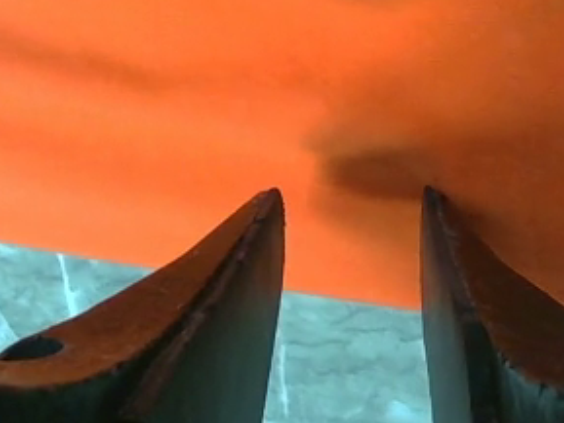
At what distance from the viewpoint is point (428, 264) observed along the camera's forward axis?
0.132 metres

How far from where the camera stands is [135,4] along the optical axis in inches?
6.28

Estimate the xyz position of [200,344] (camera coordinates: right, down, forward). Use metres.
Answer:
(-0.009, 0.014, 0.089)

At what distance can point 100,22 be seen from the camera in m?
0.167

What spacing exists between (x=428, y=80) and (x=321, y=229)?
49mm

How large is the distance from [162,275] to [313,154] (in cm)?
6.0

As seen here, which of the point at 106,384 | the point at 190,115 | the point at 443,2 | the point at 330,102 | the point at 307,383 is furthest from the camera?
the point at 307,383

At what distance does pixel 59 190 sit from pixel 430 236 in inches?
4.73

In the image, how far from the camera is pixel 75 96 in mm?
184

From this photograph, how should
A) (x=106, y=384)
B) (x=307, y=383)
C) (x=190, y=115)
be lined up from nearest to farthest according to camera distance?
1. (x=106, y=384)
2. (x=190, y=115)
3. (x=307, y=383)

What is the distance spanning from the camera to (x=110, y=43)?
16.9 centimetres

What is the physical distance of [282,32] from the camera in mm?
144

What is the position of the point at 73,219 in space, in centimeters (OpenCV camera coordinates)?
(-5.6, 0.1, 21.7)

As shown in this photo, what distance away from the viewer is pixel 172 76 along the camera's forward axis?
0.165 m

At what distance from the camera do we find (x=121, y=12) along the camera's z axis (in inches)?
6.39

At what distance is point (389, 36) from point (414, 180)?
0.031 m

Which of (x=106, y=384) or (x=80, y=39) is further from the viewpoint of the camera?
(x=80, y=39)

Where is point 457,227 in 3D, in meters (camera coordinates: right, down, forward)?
(0.028, 0.002, 0.120)

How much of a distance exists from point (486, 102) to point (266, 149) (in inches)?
2.04

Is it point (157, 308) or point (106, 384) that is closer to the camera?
point (106, 384)

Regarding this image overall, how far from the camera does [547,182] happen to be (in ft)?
0.437
